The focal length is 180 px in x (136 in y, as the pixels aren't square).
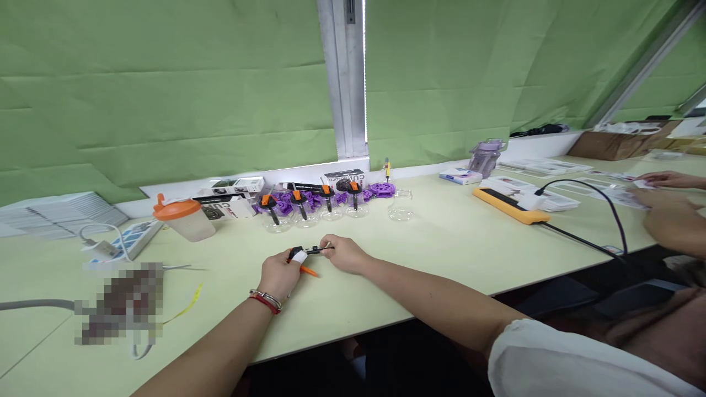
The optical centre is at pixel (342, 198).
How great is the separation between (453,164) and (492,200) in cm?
35.6

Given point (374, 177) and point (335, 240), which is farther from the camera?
point (374, 177)

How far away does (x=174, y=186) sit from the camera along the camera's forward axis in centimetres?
59.7

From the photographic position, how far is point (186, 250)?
460 millimetres

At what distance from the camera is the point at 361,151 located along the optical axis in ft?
2.488

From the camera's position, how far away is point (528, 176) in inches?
29.98

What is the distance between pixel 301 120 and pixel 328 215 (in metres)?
0.392

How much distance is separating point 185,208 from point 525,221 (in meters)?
0.875

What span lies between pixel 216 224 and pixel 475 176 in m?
0.987

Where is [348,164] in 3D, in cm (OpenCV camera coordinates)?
(2.3, -18.9, 73.1)

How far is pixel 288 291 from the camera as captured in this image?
11.53 inches

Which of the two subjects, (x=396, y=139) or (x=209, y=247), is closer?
(x=209, y=247)

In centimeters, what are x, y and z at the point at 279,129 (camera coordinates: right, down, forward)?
(-19.3, -27.7, 53.4)

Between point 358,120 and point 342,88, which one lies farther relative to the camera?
point 358,120

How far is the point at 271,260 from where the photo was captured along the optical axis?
0.322 m

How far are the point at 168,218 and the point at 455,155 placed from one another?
1071mm

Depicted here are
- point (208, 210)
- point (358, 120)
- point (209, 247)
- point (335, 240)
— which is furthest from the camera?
point (358, 120)

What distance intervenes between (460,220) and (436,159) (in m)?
0.457

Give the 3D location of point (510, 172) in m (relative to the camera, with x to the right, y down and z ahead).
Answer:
(0.790, -0.164, 0.831)

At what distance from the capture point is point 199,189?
57.0 cm

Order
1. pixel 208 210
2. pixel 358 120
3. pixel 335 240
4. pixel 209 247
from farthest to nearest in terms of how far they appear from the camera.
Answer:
pixel 358 120 → pixel 208 210 → pixel 209 247 → pixel 335 240

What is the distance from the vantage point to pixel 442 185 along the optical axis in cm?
72.1

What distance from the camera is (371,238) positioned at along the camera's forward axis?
1.464 feet
